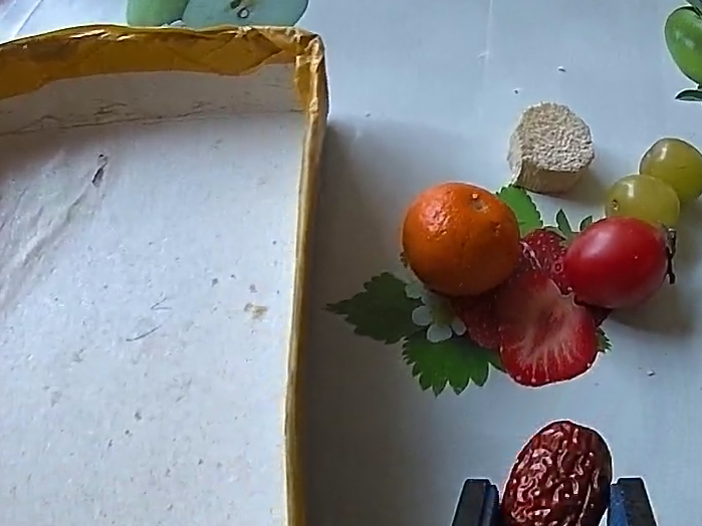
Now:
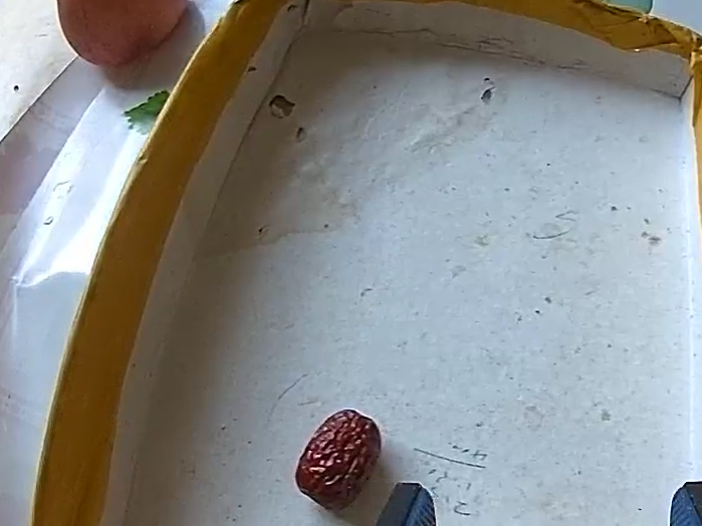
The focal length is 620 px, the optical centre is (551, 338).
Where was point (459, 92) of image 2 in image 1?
[73, 181]
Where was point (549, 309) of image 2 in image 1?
[138, 427]
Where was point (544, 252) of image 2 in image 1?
[135, 356]
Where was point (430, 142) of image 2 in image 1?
[39, 249]
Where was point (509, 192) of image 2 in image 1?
[106, 289]
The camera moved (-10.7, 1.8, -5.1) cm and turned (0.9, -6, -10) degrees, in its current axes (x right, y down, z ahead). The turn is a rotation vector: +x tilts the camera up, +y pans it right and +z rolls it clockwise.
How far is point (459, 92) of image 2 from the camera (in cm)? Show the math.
Same point in image 1: (73, 181)
Lens distortion: too large to triangulate
Depth ≈ 24.1 cm
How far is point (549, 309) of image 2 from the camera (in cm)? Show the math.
Same point in image 1: (138, 427)
Lens distortion: too large to triangulate
Depth ≈ 21.4 cm
